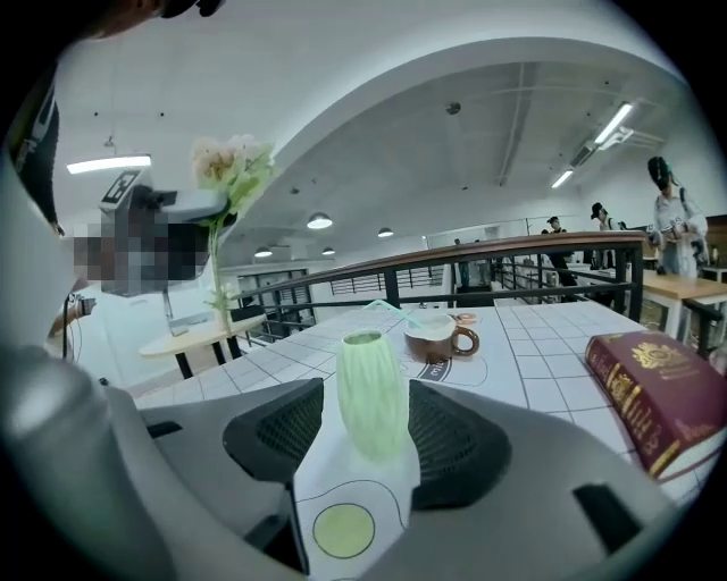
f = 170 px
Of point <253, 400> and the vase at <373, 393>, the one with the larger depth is the vase at <373, 393>.
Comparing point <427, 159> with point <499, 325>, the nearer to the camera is point <499, 325>.
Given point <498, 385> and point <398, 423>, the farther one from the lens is point <498, 385>.
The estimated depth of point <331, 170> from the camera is 2.84 m.
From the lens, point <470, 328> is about 0.39 m away.
